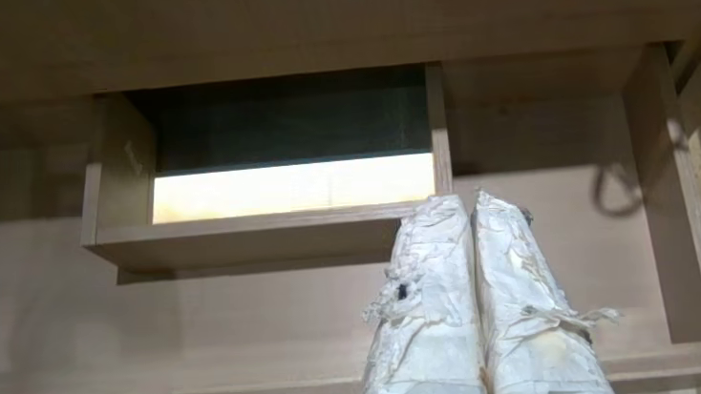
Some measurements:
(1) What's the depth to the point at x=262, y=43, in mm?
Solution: 640 mm.
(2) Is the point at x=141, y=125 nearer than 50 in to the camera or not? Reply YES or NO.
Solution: YES.
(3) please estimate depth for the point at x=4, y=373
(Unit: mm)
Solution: 795 mm.
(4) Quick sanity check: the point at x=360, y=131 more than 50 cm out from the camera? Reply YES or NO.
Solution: YES.
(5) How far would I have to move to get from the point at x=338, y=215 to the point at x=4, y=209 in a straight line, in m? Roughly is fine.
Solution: 0.49 m.
